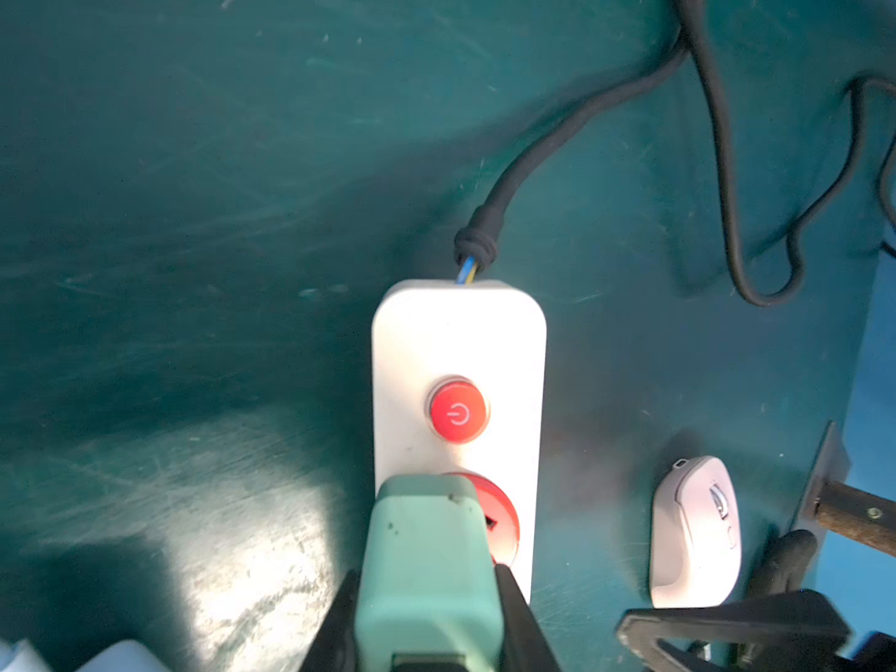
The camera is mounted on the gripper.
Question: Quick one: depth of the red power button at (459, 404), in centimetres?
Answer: 10.3cm.

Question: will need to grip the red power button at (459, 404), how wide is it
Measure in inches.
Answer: 0.5in.

